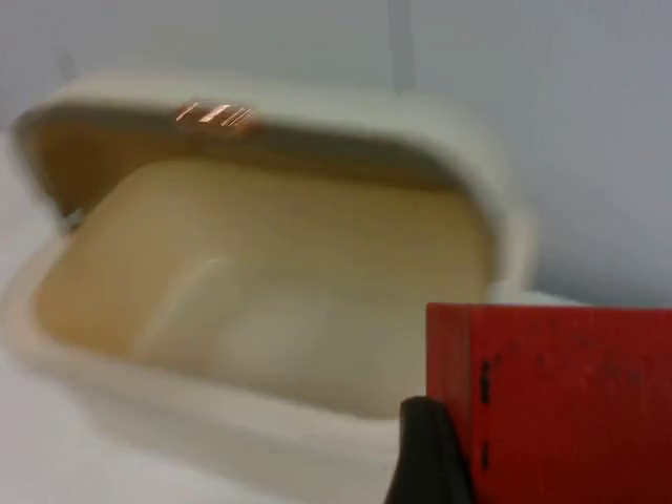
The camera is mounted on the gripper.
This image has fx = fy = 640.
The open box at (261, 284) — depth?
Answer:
61.6cm
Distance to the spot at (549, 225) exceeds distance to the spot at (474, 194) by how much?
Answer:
22.2cm
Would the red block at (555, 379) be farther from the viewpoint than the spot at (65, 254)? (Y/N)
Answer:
N
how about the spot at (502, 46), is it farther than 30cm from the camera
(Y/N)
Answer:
Y
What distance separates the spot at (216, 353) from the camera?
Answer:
56.2cm
